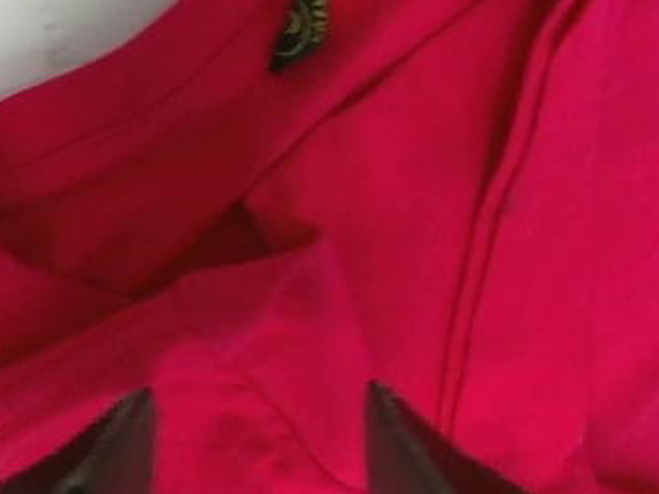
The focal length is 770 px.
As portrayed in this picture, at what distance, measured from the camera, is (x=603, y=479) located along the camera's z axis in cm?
28.1

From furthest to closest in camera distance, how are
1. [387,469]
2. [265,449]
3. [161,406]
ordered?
[265,449] → [161,406] → [387,469]

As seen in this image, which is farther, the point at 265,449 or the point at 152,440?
the point at 265,449

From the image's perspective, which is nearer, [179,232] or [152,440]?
[152,440]

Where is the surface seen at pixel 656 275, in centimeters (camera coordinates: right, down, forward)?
(10.1, 0.9, 24.8)

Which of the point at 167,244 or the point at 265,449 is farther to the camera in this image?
the point at 265,449

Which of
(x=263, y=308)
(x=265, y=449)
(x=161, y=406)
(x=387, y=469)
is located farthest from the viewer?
(x=265, y=449)

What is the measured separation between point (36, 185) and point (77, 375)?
0.130 ft

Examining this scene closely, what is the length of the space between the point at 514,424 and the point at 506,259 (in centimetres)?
6.3

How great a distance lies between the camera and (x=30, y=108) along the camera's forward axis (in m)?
0.146

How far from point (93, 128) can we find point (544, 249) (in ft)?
0.416

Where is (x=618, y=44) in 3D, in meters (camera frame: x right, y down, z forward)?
(0.071, -0.050, 0.201)

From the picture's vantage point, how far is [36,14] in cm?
14.4

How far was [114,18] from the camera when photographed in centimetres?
15.1

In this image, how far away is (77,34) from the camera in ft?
0.489

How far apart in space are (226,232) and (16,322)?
1.98 inches

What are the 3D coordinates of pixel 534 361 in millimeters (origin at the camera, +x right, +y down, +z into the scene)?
(62, 35, 237)

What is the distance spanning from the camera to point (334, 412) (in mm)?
197

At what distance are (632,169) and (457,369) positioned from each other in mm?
73

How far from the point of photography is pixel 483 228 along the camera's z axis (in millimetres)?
205

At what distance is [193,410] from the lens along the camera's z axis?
18.9 cm

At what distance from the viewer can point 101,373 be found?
0.505 ft
